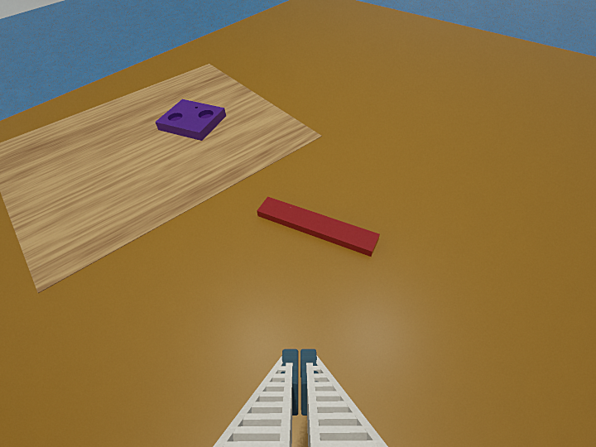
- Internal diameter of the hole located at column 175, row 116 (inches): 0.9 inches
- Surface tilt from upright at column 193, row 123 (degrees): 90 deg
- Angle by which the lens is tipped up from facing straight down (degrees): 41 deg
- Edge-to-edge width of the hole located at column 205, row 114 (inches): 0.9 inches
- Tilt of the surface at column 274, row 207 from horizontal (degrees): 0 deg
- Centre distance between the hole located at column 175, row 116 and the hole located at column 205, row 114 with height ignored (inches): 1.8 inches
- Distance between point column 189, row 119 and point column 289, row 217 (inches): 9.6 inches
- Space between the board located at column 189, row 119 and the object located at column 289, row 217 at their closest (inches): 6.4 inches
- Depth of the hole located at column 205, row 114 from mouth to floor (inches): 0.3 inches
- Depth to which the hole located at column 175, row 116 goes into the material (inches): 0.3 inches
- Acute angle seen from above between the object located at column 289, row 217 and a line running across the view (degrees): 27 deg
